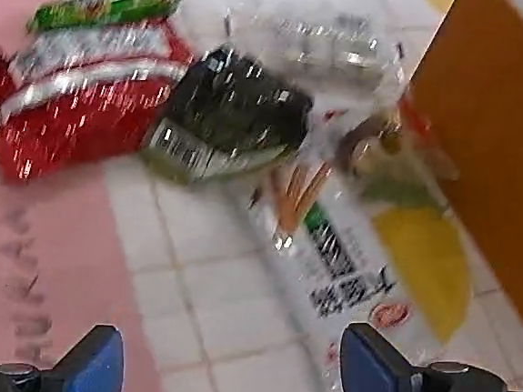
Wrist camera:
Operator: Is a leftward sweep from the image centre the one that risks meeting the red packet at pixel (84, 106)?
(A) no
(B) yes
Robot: B
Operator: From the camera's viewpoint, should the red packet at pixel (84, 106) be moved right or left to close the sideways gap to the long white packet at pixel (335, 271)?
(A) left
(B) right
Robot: B
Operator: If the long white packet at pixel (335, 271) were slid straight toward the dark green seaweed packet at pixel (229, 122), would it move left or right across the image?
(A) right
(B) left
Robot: B
